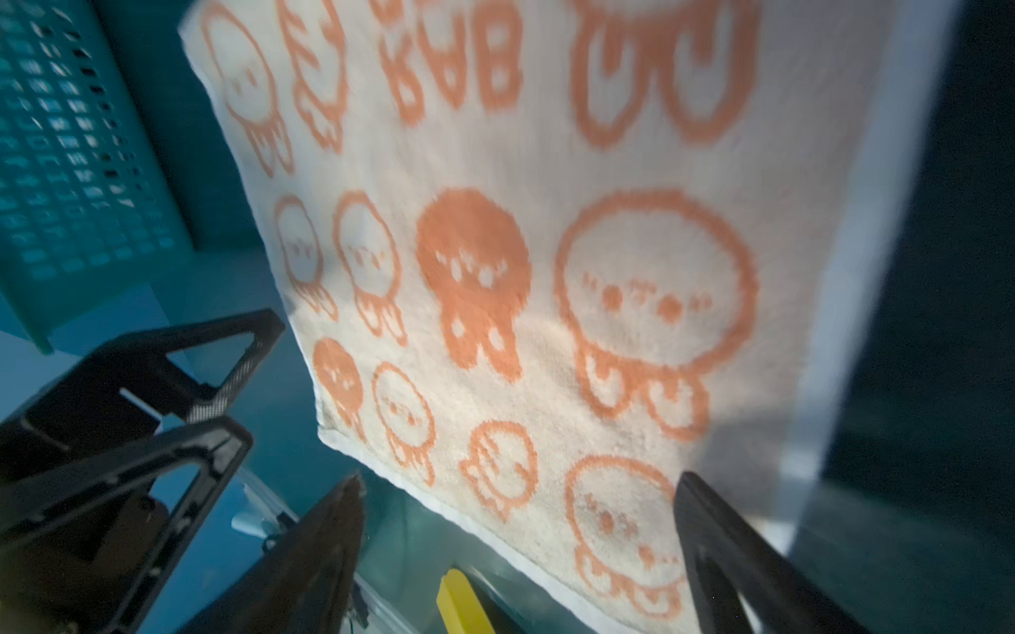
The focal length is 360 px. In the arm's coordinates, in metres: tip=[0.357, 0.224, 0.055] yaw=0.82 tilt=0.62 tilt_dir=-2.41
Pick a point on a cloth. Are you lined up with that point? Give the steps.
Cloth: at (547, 188)
Spot straight below the gripper: (565, 418)
Offset right in the picture: about -0.010 m
Offset up in the picture: about 0.070 m
Picture right, in the arm's axes = (cos(yaw), sin(yaw)) = (cos(0.82), sin(0.82)) = (0.682, 0.731)
Picture up, in the arm's axes = (-sin(yaw), cos(yaw)) = (-0.731, 0.682)
Move = offset right * picture right + offset up * picture up = -0.010 * (0.682, 0.731) + 0.070 * (-0.731, 0.682) = (-0.058, 0.040) m
Goal = tip + move = (0.357, 0.224) + (-0.058, 0.040) = (0.299, 0.264) m
Length of the move = sqrt((-0.058)^2 + 0.040^2) = 0.070 m
Lined up (within 0.02 m)? 0.070 >= 0.02, so no
